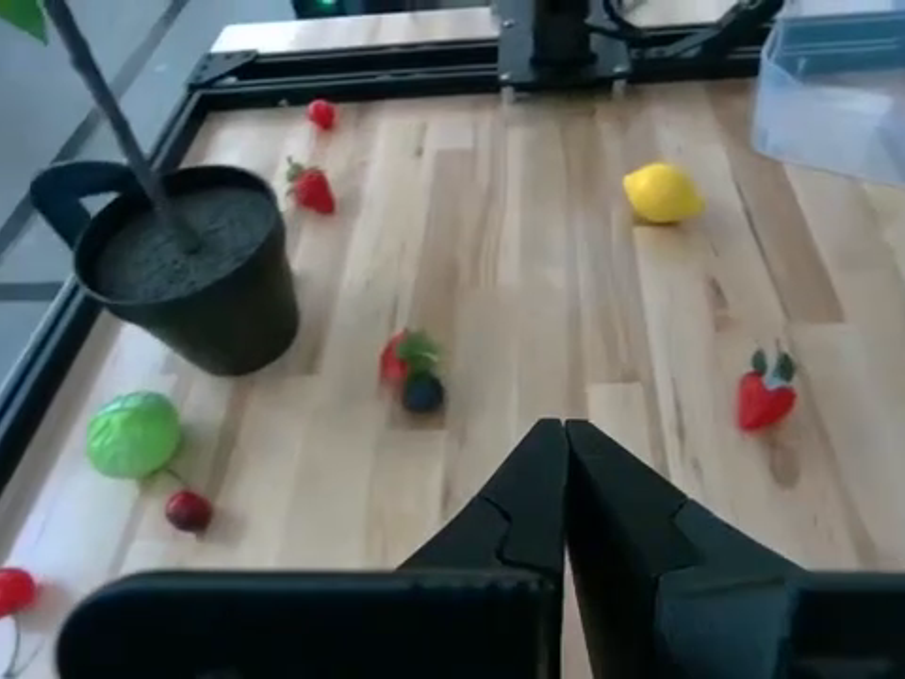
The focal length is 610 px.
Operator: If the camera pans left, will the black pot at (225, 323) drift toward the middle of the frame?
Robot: Yes.
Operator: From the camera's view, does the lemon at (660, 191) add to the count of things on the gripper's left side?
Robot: No.
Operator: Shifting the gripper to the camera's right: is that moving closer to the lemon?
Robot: Yes.
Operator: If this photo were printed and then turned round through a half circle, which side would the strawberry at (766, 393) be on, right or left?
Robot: Left.
